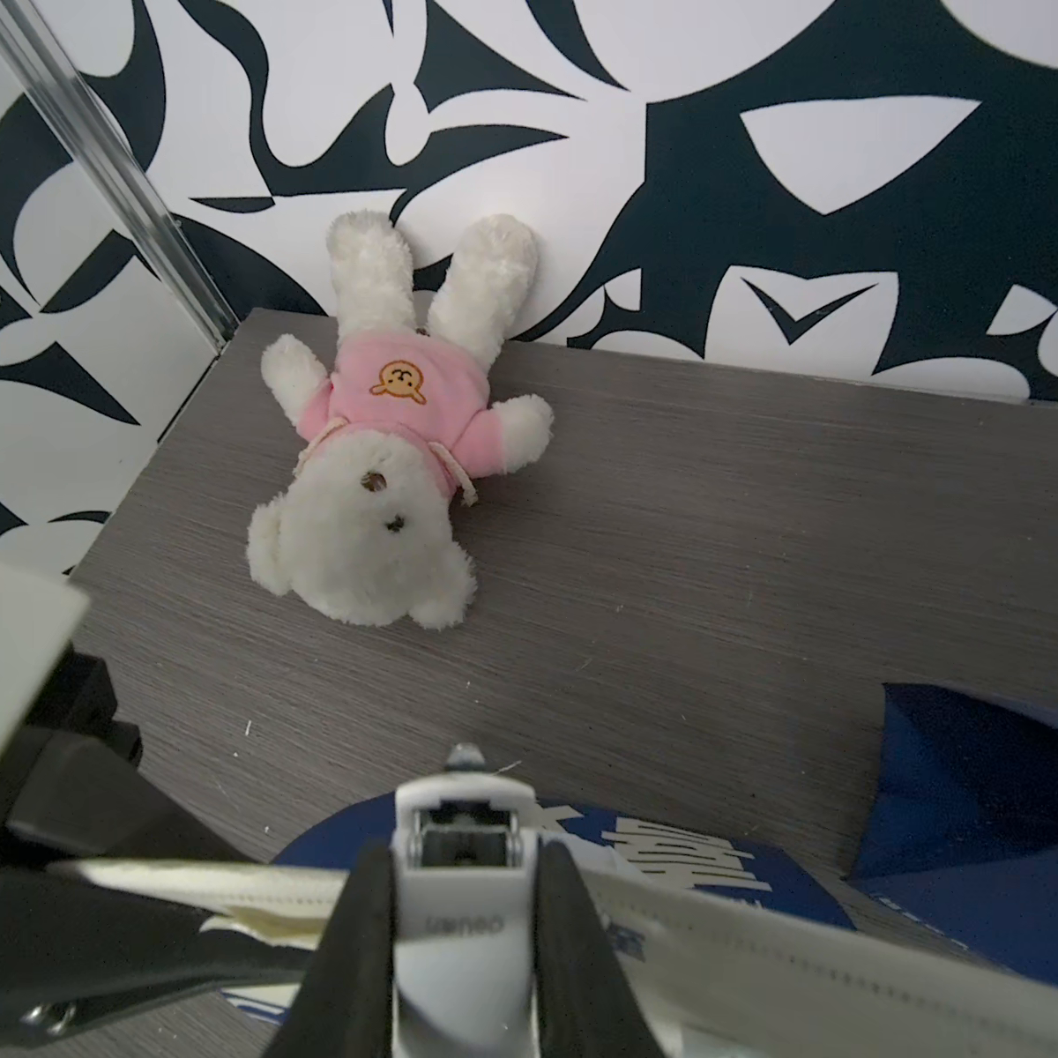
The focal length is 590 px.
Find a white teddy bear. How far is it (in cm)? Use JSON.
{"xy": [390, 458], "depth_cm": 37.0}
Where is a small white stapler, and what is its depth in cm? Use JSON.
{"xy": [462, 905], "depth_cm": 7.7}
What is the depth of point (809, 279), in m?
0.416
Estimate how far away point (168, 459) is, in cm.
57.7
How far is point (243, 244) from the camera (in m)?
0.600
